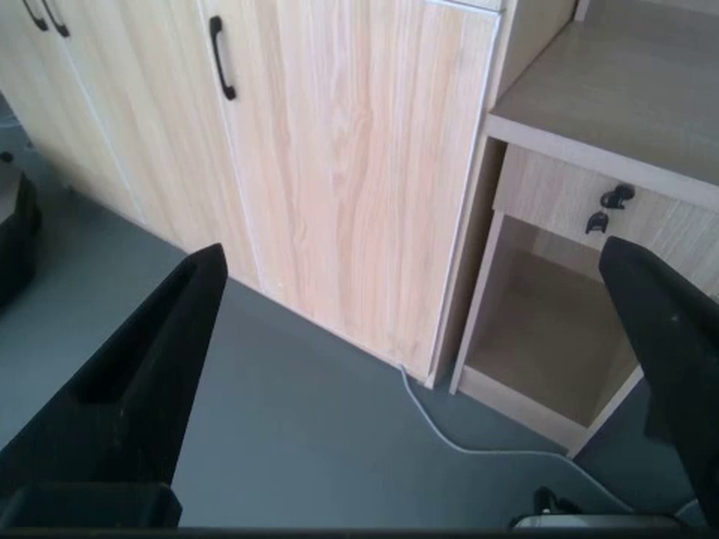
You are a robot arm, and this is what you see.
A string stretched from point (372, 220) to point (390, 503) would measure fifty-eight centimetres.
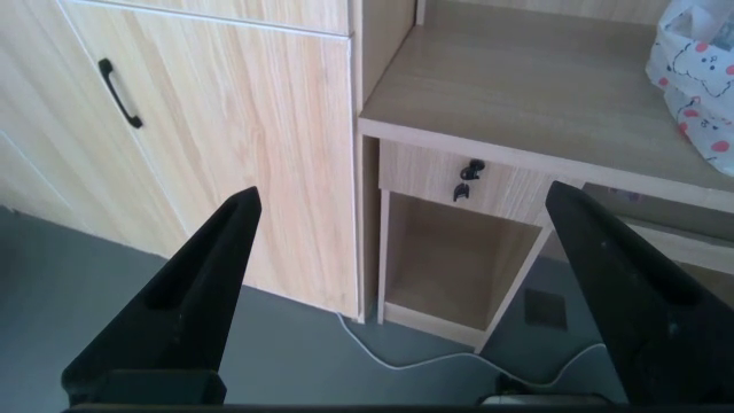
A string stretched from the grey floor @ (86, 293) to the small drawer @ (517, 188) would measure one hundred twenty-nine centimetres.
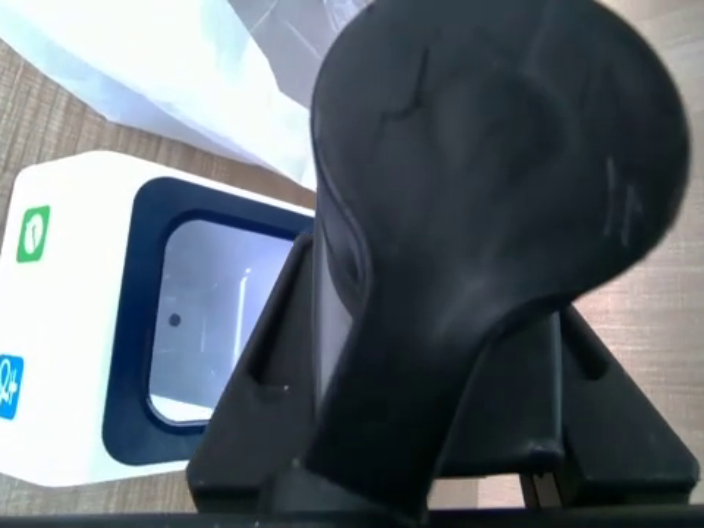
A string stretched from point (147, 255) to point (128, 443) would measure five centimetres.
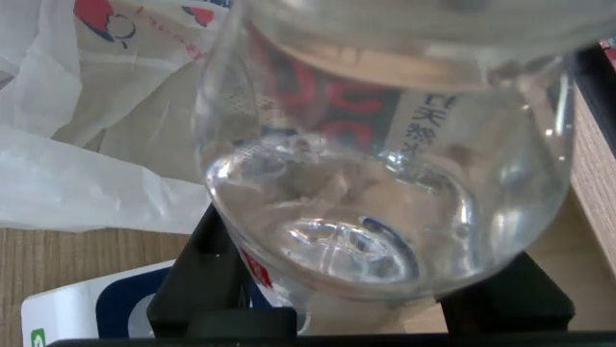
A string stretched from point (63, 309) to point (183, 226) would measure six centimetres.
